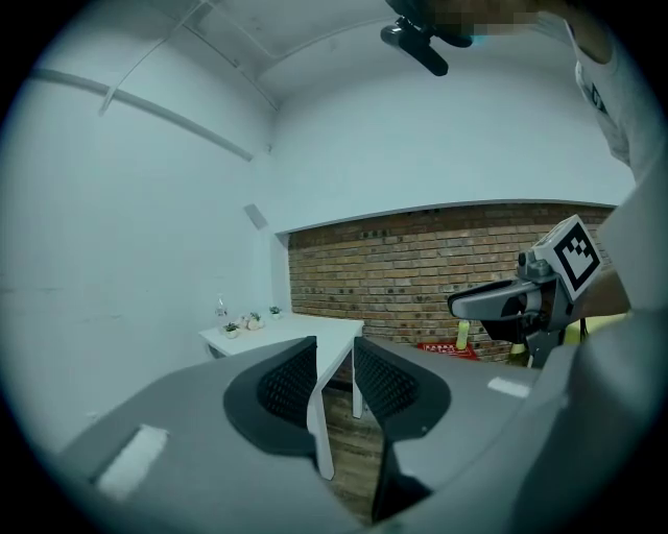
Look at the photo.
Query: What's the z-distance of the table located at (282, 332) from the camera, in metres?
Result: Roughly 0.783 m.
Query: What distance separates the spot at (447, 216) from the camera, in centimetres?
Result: 88.1 cm or so.
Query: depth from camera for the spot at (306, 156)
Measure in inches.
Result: 44.6 in or so.
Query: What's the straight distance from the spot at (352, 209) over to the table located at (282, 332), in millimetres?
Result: approx 849 mm
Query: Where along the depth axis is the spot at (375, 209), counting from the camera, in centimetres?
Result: 93.0 cm from the camera.
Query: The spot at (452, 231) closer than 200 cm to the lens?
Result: yes
